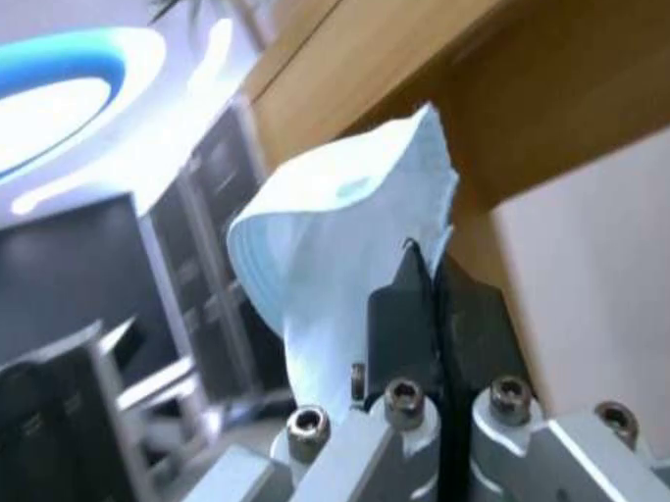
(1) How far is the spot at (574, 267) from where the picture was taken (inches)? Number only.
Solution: 39.2
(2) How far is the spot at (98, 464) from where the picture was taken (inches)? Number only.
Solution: 62.5
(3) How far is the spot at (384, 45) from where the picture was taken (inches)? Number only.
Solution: 15.3
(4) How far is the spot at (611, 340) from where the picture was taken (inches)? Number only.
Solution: 37.9
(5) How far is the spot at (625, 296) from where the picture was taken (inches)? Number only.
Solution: 36.3
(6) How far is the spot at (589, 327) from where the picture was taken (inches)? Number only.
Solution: 39.3
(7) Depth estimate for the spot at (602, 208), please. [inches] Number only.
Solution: 36.2
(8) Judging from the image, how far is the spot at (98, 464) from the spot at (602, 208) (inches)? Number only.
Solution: 61.9
